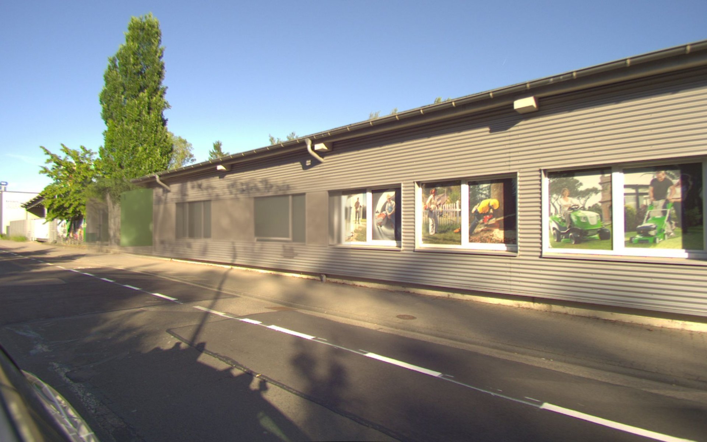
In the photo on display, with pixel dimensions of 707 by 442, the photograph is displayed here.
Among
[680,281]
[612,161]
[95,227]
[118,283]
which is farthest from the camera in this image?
[95,227]

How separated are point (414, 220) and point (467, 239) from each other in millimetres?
1210

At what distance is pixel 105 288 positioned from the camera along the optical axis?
32.0 feet

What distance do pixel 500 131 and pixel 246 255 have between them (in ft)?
28.4

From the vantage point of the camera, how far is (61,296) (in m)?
8.39

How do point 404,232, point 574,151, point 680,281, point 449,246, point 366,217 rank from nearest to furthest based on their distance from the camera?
point 680,281 < point 574,151 < point 449,246 < point 404,232 < point 366,217

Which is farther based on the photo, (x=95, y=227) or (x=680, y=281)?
(x=95, y=227)

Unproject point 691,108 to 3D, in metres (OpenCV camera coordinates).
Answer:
(4.73, -1.49, 5.06)

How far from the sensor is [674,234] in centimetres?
532

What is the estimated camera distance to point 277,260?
11038 mm

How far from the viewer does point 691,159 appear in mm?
5214

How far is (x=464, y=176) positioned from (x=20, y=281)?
13037 mm

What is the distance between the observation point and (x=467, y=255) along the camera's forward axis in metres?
7.14

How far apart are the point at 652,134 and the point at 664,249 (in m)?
1.65

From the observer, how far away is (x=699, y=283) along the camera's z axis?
16.5 feet

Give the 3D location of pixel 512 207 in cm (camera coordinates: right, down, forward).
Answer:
(305, -21, 683)

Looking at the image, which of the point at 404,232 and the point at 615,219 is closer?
the point at 615,219

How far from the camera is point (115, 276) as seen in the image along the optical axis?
42.7 feet

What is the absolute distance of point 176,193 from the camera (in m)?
15.7

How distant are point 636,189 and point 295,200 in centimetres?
826

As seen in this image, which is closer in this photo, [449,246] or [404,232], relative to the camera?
[449,246]

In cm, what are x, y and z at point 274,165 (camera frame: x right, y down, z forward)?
(-227, -161, 1135)

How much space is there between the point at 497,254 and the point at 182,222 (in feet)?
45.2
